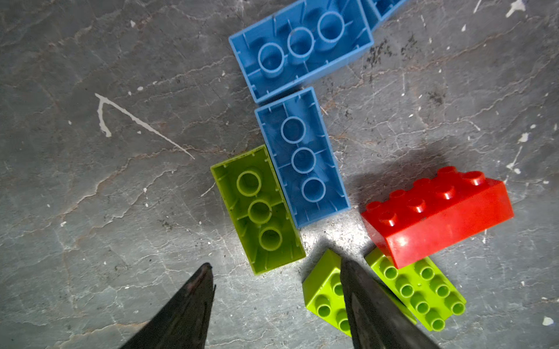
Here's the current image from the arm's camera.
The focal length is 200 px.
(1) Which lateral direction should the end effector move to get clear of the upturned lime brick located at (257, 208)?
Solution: right
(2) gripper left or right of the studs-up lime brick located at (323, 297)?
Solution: left
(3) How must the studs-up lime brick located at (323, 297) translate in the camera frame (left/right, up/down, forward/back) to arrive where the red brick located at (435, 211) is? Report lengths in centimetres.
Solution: right 5.2, up 5.3 and back 2.0
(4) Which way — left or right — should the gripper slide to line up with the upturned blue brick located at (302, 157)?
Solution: right
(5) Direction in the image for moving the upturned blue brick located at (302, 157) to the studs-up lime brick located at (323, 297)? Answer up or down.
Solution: down
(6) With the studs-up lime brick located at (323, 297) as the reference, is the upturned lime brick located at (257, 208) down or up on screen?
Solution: up
